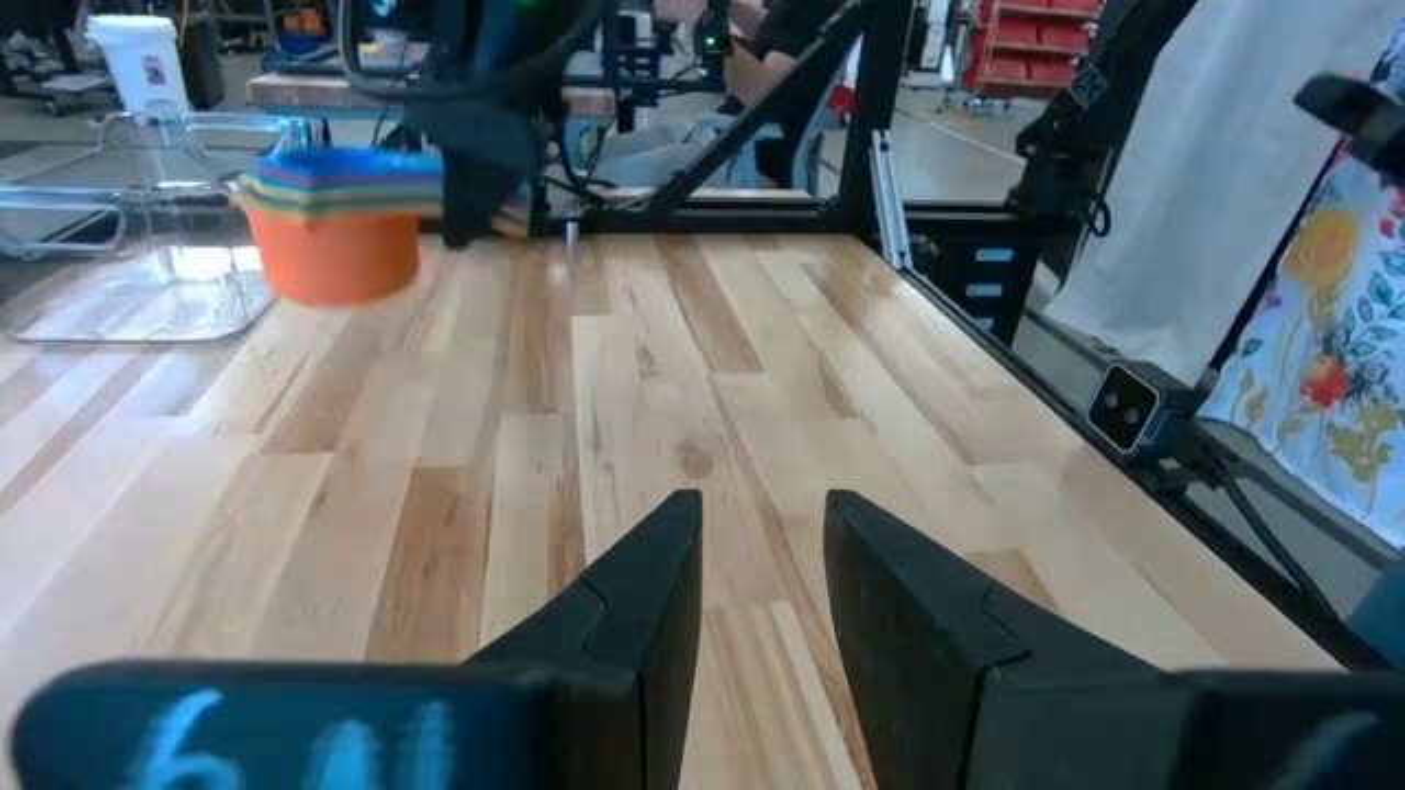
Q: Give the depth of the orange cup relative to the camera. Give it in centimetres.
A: 36.7 centimeters.
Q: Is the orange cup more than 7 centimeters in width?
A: No.
